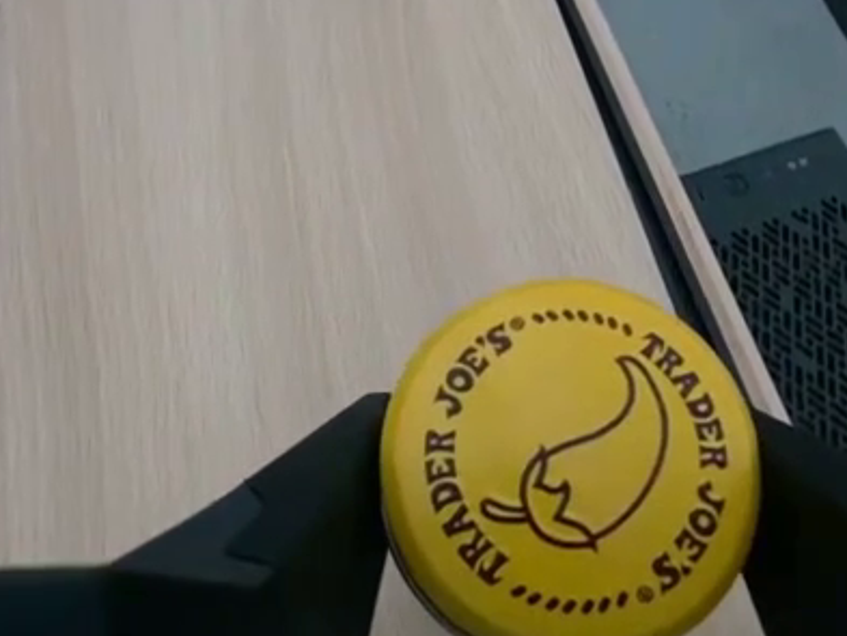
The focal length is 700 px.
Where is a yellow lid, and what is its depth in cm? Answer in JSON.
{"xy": [570, 471], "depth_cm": 8.2}
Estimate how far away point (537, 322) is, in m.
0.091
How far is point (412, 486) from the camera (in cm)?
8.2
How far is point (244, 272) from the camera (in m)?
0.213
